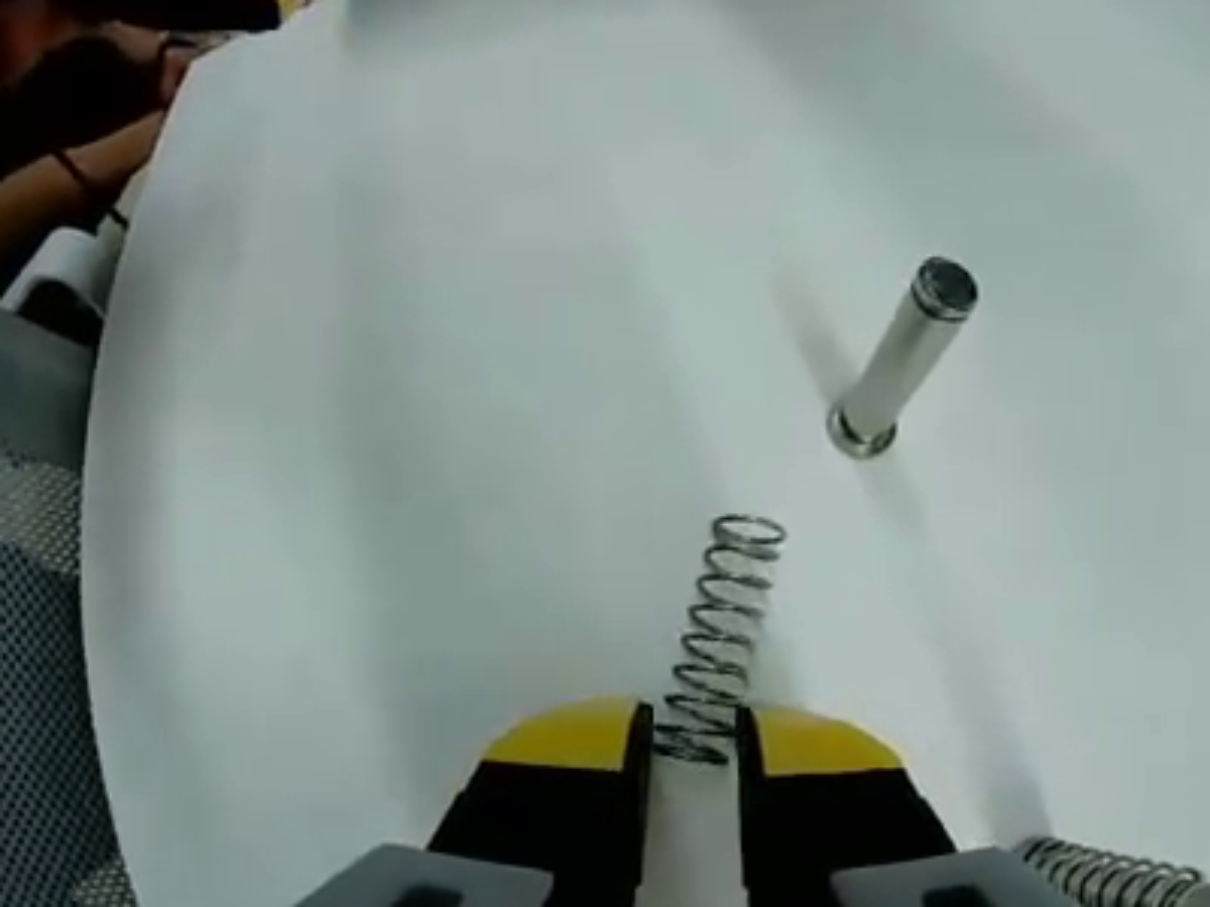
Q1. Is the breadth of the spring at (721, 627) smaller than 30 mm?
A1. yes

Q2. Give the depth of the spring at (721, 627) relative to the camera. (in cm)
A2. Roughly 13.2 cm.

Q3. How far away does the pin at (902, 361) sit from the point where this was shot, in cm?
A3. 11.5 cm, roughly.

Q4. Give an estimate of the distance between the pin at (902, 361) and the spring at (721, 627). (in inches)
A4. Roughly 2.6 in.

